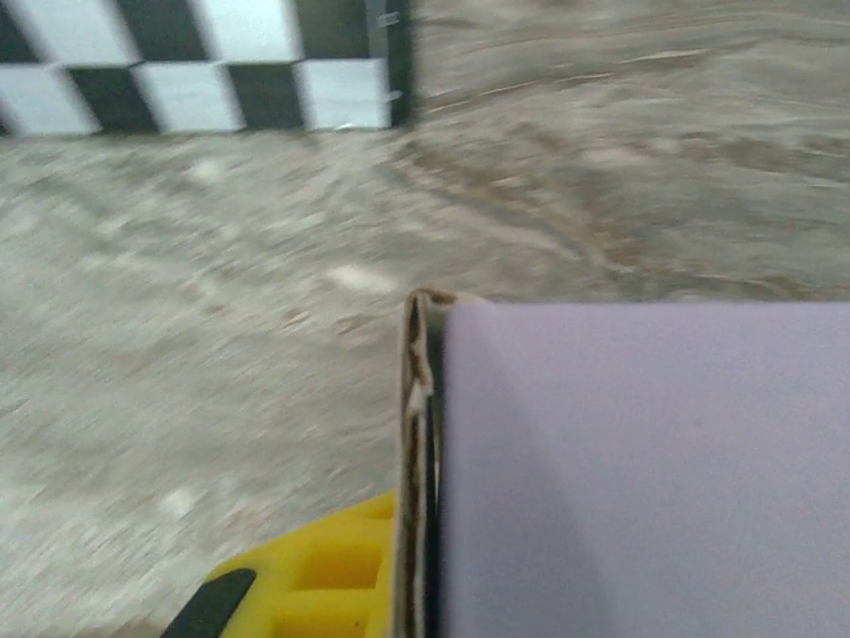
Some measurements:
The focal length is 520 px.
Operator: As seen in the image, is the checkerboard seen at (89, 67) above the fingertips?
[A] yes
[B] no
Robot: A
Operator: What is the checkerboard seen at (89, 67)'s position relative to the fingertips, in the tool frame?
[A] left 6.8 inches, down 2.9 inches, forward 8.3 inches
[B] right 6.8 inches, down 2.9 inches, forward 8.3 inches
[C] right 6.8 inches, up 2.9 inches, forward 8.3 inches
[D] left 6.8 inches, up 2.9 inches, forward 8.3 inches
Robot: D
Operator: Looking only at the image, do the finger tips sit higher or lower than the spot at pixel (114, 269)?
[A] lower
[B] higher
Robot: A
